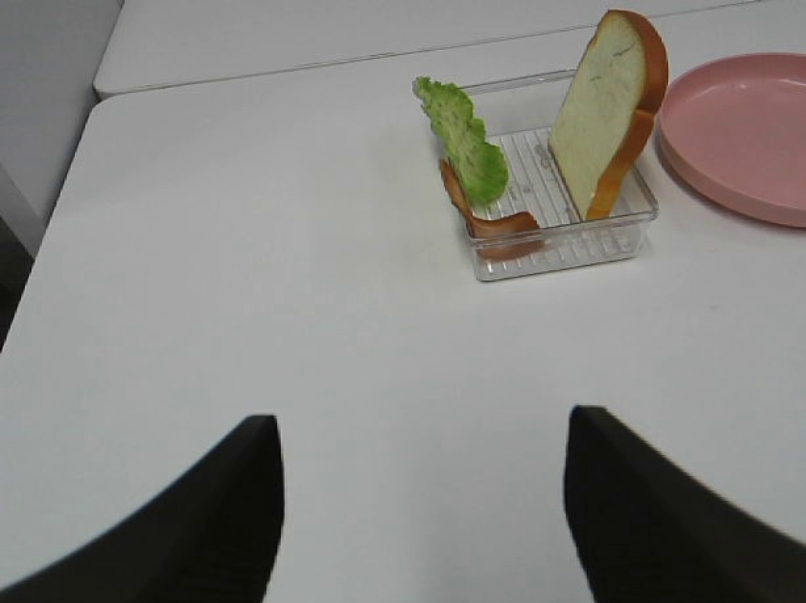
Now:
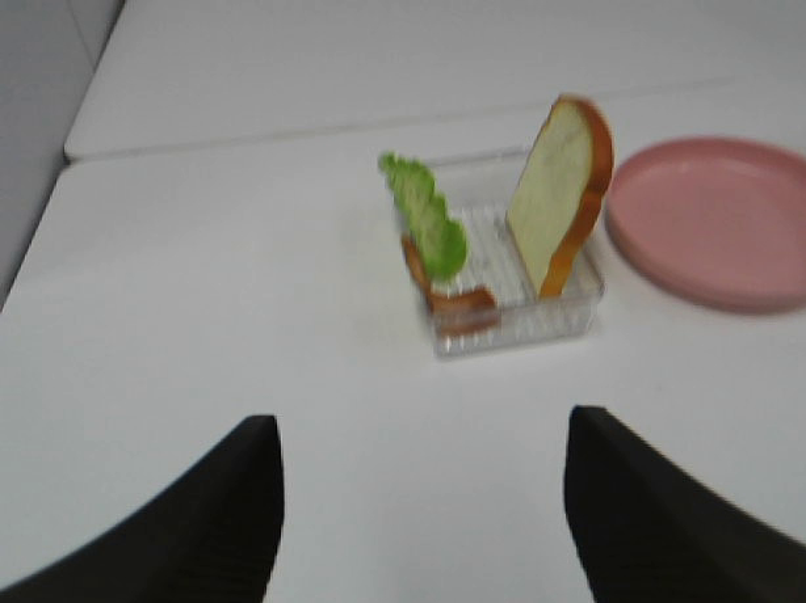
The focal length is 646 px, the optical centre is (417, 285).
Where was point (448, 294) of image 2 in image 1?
[489, 218]
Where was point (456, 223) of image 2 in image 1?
[496, 147]
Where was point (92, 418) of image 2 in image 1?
[134, 346]
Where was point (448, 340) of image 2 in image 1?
[489, 265]
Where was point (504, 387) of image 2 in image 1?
[549, 313]
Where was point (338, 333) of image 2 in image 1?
[375, 262]
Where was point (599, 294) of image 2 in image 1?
[650, 216]
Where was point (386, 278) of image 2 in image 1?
[424, 206]
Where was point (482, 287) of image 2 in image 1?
[525, 211]
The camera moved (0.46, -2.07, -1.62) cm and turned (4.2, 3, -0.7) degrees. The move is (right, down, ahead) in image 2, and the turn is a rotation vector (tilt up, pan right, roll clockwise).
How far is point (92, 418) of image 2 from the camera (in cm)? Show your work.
In image 1: (134, 346)
Lens distortion: small
Without the rotation = (134, 346) rotated by (-4.2, -3, 0.7) degrees = (89, 393)
Parallax in y = 393 - 418 = -25 px
Pixels from centre = 393 - 285 = 108 px
Depth = (focal length * move down - pixels from centre * move ahead) / parallax = (646 * (-2.07) - 108 * (-1.62)) / (-25) = (-1337.22 - (-174.96)) / (-25) = -1162.26 / (-25) = 46.5 cm
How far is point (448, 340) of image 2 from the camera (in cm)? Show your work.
In image 1: (489, 265)
Lens distortion: small
Without the rotation = (489, 265) rotated by (-4.2, -3, 0.7) degrees = (455, 313)
Parallax in y = 313 - 340 = -27 px
Pixels from centre = 313 - 285 = 28 px
Depth = (focal length * move down - pixels from centre * move ahead) / parallax = (646 * (-2.07) - 28 * (-1.62)) / (-27) = (-1337.22 - (-45.36)) / (-27) = -1291.86 / (-27) = 47.8 cm
